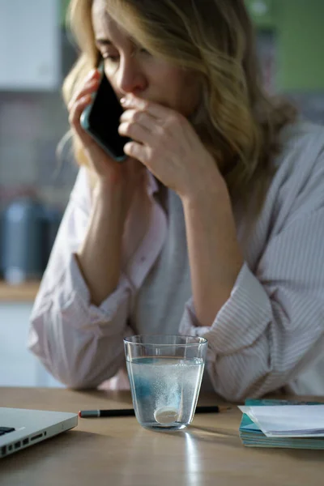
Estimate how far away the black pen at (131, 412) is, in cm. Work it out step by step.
Edges: (78, 414), (229, 408)
Physical size across the line of sight ≈ 16.1 cm
Size in pixels = √((229 − 78)² + (414 − 408)²) = 151 px
Focal length ≈ 1190 px
Depth = focal length × physical size ÷ size in pixels = 1190 × 16.1 ÷ 151 = 126.9 cm
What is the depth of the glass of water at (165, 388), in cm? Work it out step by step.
Edges: (165, 335), (165, 428)
Physical size across the line of sight ≈ 9.3 cm
Size in pixels = 428 − 335 = 93 px
Depth = focal length × physical size ÷ size in pixels = 1190 × 9.3 ÷ 93 = 119.0 cm
